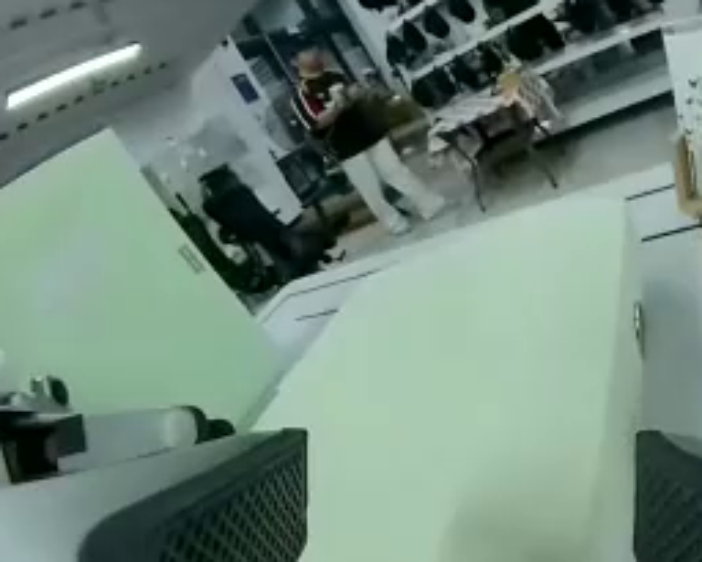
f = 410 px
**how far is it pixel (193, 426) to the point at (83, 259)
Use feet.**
roughly 0.8ft

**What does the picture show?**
A tilted view past dark textured gripper fingers and pale green panels into a room with a standing person, a black chair, a cloth-covered table and shelves of dark items.

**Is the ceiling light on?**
Yes, the ceiling light is on.

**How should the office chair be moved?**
Roll it gently on its casters.

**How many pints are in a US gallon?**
Eight pints

